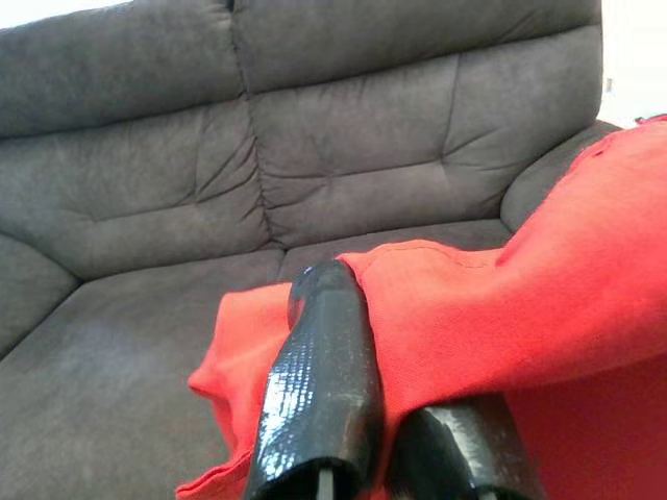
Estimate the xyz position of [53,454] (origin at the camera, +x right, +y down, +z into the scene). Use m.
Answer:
(-0.367, 0.267, 0.545)

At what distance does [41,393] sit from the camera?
24.49 inches

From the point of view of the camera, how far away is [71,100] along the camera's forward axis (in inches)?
33.62

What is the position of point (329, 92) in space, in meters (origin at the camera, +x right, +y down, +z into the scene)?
(-0.014, -0.314, 0.849)

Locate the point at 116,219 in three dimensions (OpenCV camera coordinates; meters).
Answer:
(-0.475, -0.063, 0.909)

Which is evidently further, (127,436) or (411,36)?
(411,36)

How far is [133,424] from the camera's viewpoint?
1.817 feet

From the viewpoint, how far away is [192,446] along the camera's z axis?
0.531 metres

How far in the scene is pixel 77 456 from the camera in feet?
1.767

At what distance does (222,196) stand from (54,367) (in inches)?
17.05

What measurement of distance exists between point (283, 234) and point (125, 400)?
1.478 feet

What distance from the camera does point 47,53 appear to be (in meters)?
0.821

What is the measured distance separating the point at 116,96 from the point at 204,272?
399 mm

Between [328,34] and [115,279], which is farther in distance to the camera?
[115,279]

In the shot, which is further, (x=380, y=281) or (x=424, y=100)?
(x=424, y=100)

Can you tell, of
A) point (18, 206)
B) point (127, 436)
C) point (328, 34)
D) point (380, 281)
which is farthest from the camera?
point (18, 206)

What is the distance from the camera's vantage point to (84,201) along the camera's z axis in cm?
90.3

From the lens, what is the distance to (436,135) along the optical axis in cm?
83.9

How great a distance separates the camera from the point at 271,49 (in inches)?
32.15

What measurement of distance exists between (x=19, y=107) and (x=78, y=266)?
0.345 meters

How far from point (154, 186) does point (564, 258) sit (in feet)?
3.090

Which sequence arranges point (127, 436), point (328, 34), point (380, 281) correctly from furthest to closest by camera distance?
point (328, 34)
point (127, 436)
point (380, 281)

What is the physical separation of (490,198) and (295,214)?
401 millimetres
